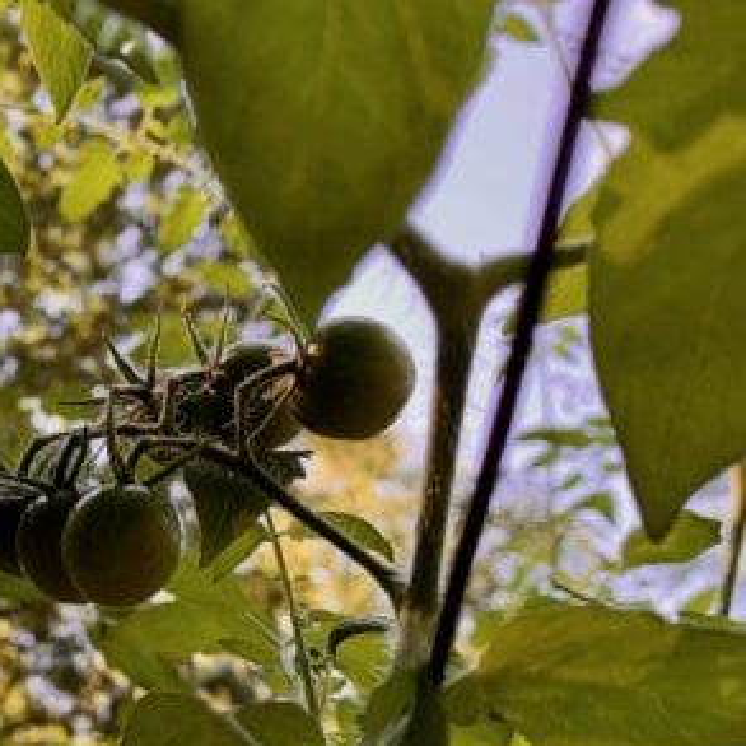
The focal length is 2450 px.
What width must the gripper clear to close on the unripe tomato seen at column 352, row 380 (centimeters)?
Approx. 2.6 centimetres.

